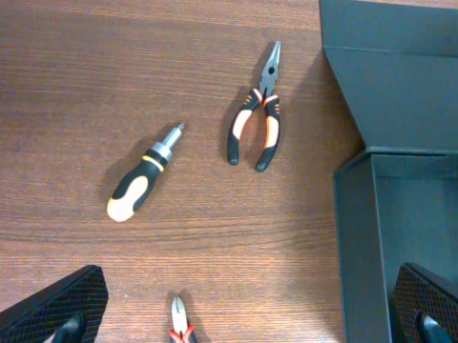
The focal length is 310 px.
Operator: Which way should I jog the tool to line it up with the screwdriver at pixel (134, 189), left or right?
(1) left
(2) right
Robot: 1
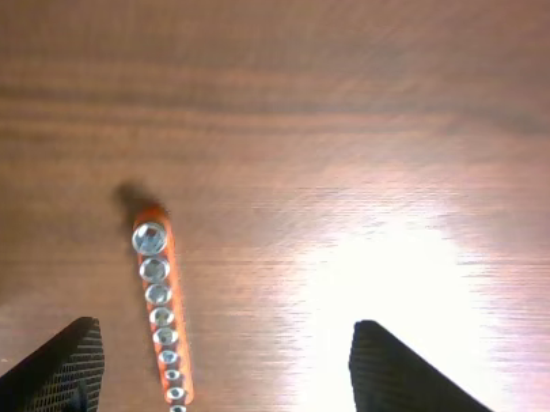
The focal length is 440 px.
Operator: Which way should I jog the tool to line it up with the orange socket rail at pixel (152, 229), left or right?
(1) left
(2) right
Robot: 1
